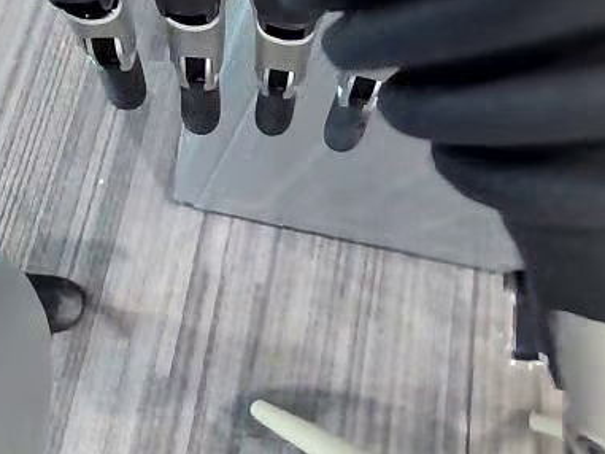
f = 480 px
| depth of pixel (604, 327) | 76 millimetres |
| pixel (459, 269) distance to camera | 728 millimetres |
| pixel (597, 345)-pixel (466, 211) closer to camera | Pixel (597, 345) |
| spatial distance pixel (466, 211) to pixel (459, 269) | 138 millimetres |
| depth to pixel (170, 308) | 599 millimetres |
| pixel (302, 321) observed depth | 644 millimetres |
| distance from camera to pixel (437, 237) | 687 millimetres |
